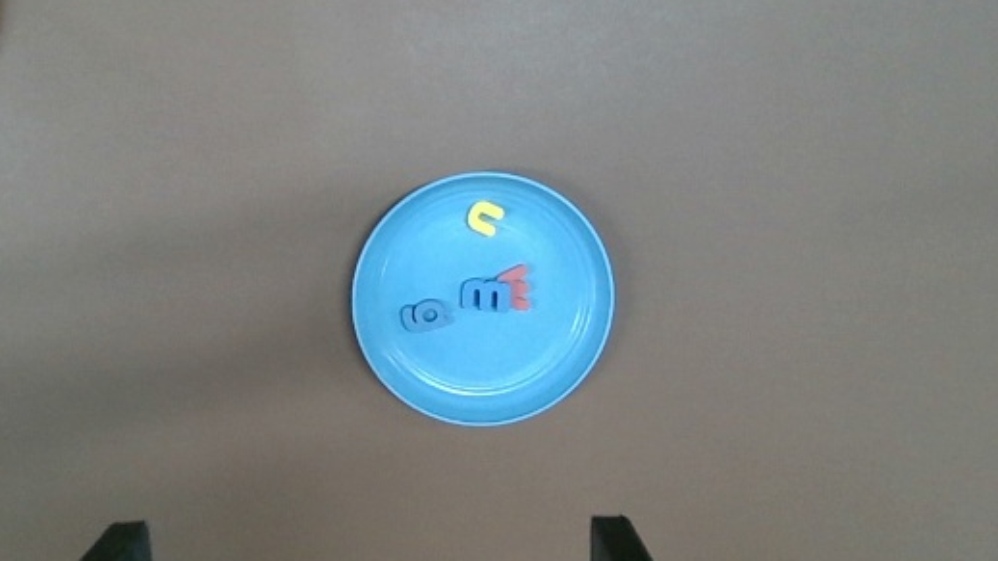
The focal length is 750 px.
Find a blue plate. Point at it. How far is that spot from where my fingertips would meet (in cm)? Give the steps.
Where the fingertips would meet: at (372, 529), depth: about 16.4 cm
Blue plate: at (484, 284), depth: about 58.0 cm
Ahead = object depth - fingertip depth = 58.0 - 16.4 = 41.6 cm
Right of the fingertips: about 5.9 cm
Down from the fingertips: about -3.9 cm
Distance = sqrt(ahead^2 + right^2 + down^2) = sqrt(41.6^2 + 5.9^2 + (-3.9)^2) = 42.2 cm
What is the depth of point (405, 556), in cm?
62.9
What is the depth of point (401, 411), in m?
0.605
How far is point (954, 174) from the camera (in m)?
0.570
